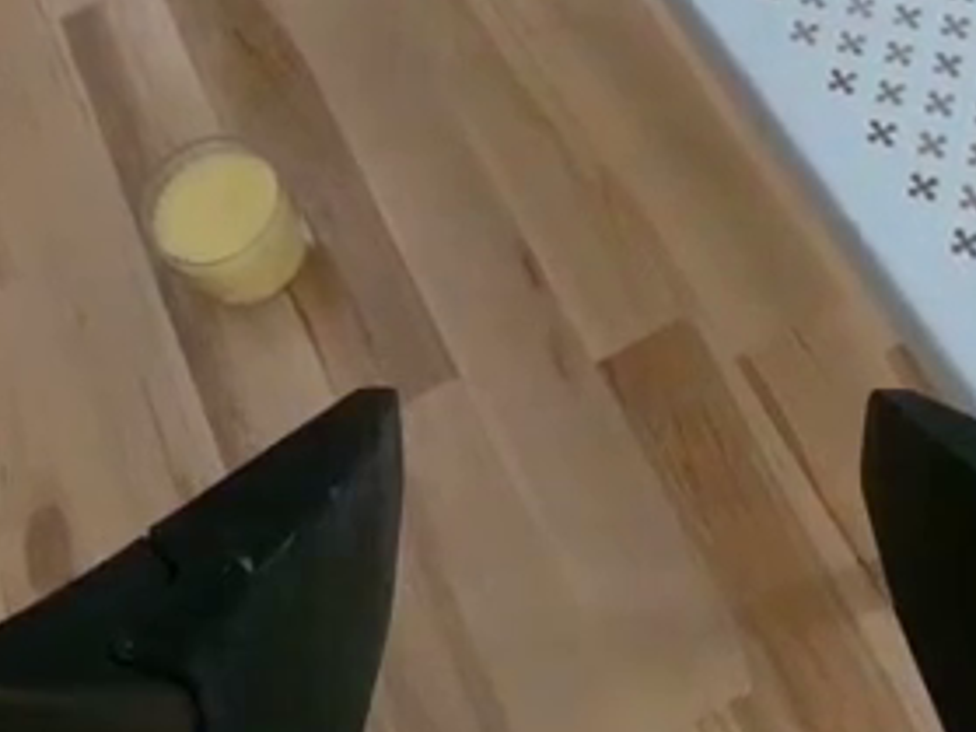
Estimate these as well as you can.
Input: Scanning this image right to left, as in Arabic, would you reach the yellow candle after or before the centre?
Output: After
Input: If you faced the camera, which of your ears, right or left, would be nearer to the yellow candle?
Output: Right
